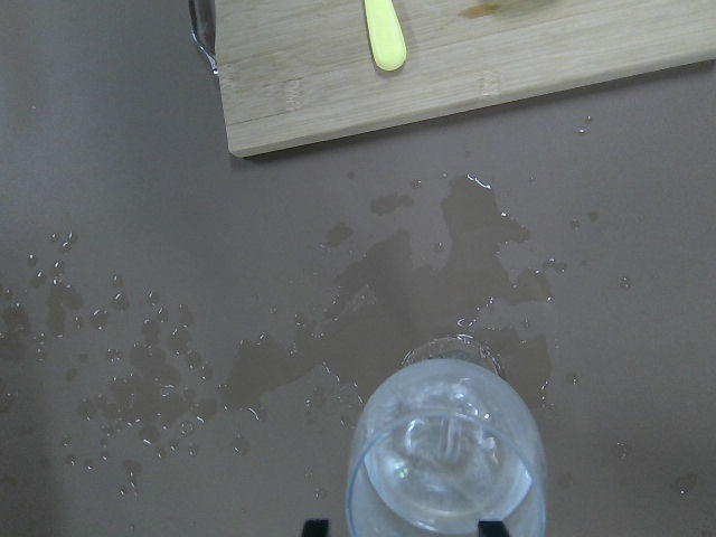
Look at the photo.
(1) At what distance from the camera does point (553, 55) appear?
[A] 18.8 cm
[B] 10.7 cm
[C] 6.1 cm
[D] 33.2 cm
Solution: D
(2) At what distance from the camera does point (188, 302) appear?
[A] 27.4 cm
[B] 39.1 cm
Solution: B
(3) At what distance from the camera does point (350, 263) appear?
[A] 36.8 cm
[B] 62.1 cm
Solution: A
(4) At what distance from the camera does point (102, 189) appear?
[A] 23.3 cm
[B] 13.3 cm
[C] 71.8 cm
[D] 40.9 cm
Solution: D
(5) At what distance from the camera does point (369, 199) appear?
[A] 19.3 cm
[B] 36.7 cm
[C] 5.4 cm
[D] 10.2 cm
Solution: B
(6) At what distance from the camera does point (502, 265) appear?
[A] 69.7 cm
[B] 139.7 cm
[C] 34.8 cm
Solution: C
